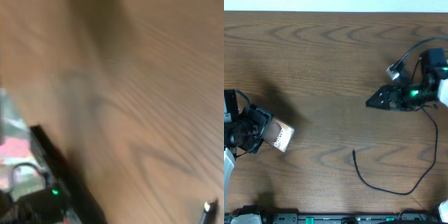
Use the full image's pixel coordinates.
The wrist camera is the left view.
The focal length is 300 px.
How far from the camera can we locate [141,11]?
0.280 metres

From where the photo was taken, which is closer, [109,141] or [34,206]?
[109,141]

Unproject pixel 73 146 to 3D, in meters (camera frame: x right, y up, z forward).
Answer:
(-0.059, -0.056, 0.512)

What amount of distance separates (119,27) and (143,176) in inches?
6.44

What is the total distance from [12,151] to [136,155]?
87.9 centimetres

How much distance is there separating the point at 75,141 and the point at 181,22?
310mm

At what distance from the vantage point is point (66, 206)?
504mm

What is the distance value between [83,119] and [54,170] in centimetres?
14.5

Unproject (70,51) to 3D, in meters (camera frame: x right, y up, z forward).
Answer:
(-0.056, 0.087, 0.450)

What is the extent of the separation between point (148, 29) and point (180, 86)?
2.59 inches

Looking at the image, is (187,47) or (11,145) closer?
(187,47)

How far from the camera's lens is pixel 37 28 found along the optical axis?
1.843 feet

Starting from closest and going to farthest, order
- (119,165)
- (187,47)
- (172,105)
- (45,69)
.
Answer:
(187,47) → (172,105) → (119,165) → (45,69)

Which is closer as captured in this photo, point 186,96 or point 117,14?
point 186,96

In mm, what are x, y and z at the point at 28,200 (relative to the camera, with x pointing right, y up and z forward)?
(-128, -140, 514)

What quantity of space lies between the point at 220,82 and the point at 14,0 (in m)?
0.564

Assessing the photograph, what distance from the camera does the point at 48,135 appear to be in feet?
2.033

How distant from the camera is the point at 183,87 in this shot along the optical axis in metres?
0.247

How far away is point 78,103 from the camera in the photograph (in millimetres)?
462

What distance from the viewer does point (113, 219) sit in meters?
0.430

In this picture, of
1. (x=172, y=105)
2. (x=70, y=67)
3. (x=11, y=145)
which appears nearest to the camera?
(x=172, y=105)

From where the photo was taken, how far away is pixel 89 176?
476 millimetres

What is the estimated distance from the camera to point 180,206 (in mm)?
283
